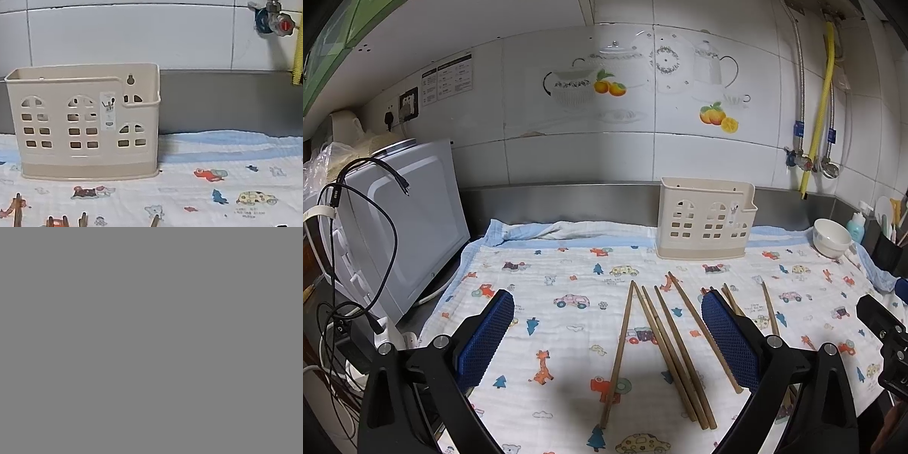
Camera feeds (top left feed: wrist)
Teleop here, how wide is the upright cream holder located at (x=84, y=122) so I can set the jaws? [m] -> About 0.189 m.
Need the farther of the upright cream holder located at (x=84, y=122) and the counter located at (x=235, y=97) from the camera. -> The counter is the farther one.
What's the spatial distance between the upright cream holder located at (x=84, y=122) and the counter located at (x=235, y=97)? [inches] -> Estimated: 10.6 in.
